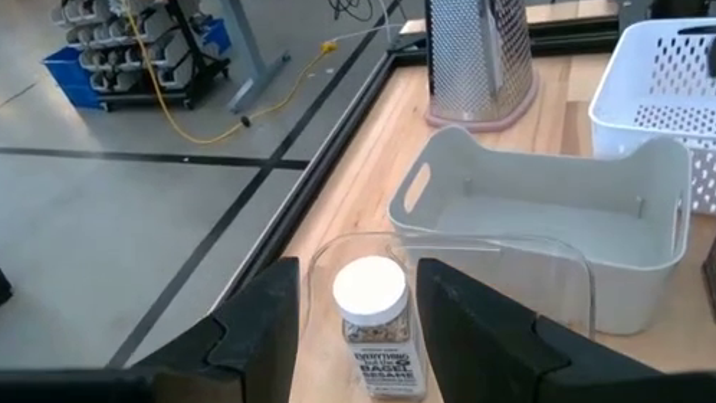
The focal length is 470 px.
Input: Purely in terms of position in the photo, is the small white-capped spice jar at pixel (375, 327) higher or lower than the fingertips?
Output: lower
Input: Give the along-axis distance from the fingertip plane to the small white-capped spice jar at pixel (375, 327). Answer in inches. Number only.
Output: 5.7
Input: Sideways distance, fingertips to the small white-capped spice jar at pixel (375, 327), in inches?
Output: right 1.0
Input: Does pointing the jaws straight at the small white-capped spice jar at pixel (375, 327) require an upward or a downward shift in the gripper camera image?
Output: down
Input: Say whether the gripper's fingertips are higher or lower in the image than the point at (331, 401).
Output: higher
